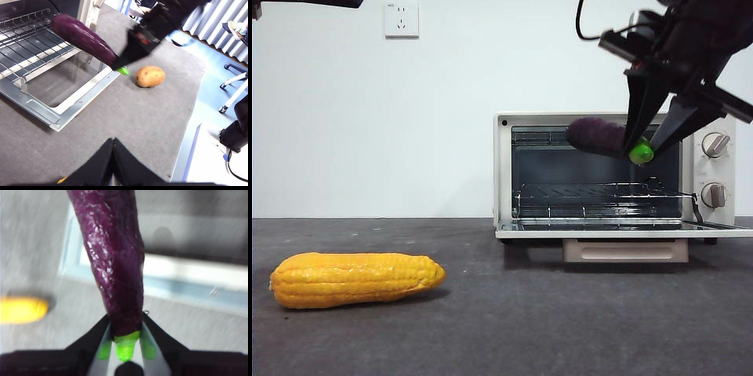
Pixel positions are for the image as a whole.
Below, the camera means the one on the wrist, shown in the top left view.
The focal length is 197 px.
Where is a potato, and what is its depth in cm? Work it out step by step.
Location: (150, 77)
Edges: (135, 76), (165, 76)
Apparent size = 165 - 135 = 30 px
True size ≈ 8.9 cm
Depth = focal length * true size / apparent size = 197 * 8.9 / 30 = 58.4 cm
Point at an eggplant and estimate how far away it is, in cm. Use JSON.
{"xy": [84, 38], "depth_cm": 34.4}
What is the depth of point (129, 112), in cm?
50.5
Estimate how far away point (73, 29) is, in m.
0.337
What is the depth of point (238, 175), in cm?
47.3
